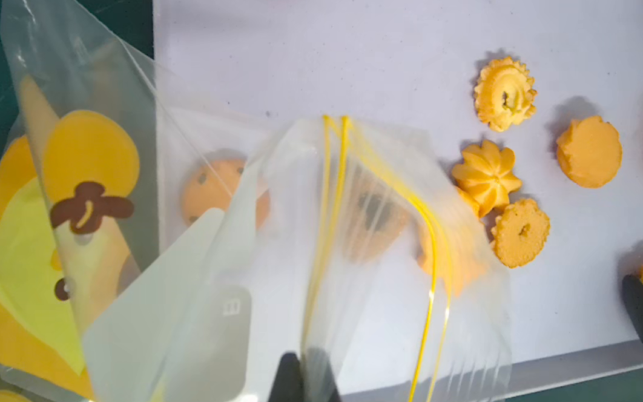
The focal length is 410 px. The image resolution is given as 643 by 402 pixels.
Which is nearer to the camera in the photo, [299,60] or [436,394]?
[299,60]

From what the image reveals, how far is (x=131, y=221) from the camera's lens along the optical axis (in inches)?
6.50

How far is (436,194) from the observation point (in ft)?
0.77

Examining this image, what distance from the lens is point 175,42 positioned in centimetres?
18.1

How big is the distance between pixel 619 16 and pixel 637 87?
0.05 meters

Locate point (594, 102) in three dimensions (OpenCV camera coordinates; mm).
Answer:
(174, -60, 265)

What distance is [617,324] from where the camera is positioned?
11.90 inches

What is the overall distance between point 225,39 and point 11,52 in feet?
0.30

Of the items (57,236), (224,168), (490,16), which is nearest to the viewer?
(57,236)

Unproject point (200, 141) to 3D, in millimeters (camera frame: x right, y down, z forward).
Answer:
(-54, -25, 178)

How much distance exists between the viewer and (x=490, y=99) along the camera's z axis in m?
0.23

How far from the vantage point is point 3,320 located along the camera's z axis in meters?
0.17

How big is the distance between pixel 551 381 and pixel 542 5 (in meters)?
0.22

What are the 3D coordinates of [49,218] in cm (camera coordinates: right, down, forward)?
(-10.4, 0.6, 15.2)

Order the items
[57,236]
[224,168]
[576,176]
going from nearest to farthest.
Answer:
[57,236], [224,168], [576,176]

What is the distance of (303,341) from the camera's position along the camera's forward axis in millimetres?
99

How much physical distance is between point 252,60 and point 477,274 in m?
0.17

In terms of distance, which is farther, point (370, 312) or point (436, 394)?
point (436, 394)

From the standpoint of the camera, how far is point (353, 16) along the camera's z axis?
0.20m

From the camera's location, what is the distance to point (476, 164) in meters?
0.24

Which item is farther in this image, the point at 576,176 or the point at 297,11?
the point at 576,176

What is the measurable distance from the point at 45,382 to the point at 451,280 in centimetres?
21.0

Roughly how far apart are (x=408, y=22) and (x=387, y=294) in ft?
0.47
